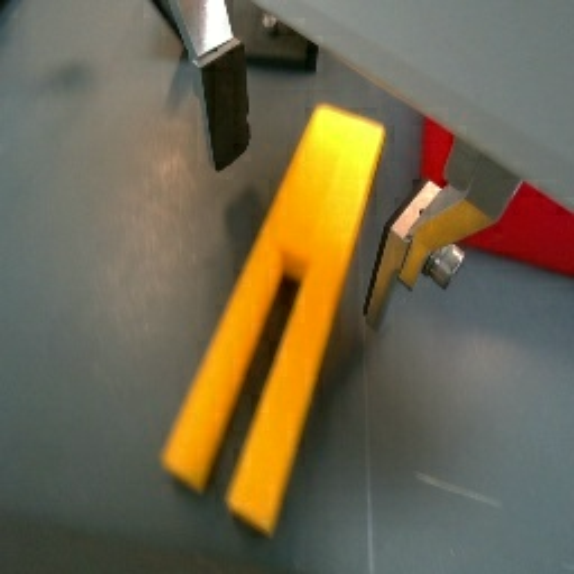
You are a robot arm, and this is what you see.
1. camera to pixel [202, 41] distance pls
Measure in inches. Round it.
5 in.
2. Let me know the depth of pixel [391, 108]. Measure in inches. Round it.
8 in.
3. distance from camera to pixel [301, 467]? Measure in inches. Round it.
5 in.
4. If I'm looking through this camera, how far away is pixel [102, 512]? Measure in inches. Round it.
5 in.
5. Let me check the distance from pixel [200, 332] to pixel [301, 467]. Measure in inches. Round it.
2 in.
